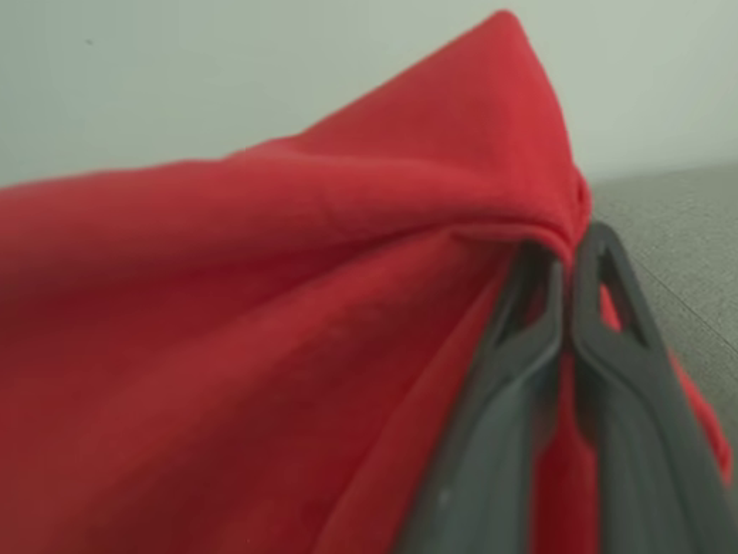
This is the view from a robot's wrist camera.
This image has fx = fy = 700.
Question: How far is the point at 625,171 from me, looking through this camera?
Answer: The point at 625,171 sits about 77.3 cm away.

Question: Give me the depth of the point at 718,27.
Answer: Estimated at 67.6 cm.

Question: How far does the point at 368,22 lie from the point of view of this shot?
Answer: 51.8 cm or so.

Question: distance camera the point at 283,16
Answer: It's 49.1 cm away.

Question: Okay, the point at 40,112 versus the point at 656,229: which one's closer to the camera?
Answer: The point at 40,112 is closer to the camera.

